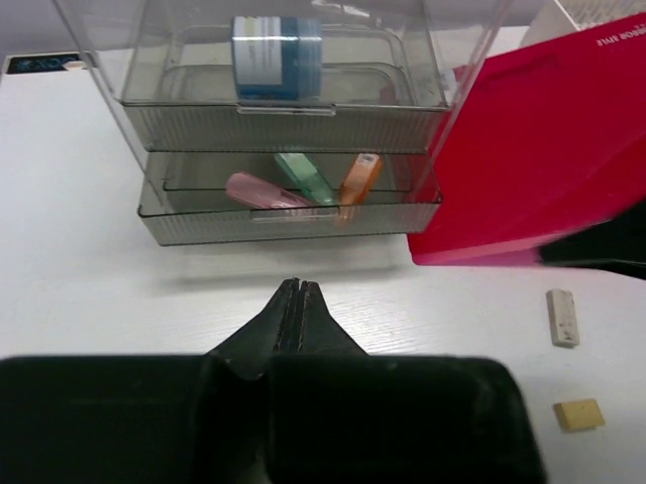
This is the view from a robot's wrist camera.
Q: Say how much deeper point <415, 165> sits than the blue-labelled roll at <277, 55>. Measure in centimetres. No need to be exact. Spell it out.
A: five centimetres
Q: Say how much deeper point <32, 33> sits than point <554, 448>. Measure in centimetres. No need to be exact. Spell it out.
A: eighteen centimetres
Q: Say how much deeper point <393, 240> sits than point <220, 122>. Measure in centimetres. No need to be exact. Spell it out.
A: twelve centimetres
Q: From where this photo was taken, how far away is point <537, 426> in centimetres? No need to be exact. Spell it out.
A: thirty-four centimetres
Q: Point <423, 97> — depth in centimetres? No need to be exact. Spell it out.
A: thirty-three centimetres
Q: In three-dimensional space, how far apart are the blue-labelled roll at <277, 55> and point <32, 33> in centimetres? No need to be exact. Spell it out.
A: forty-two centimetres
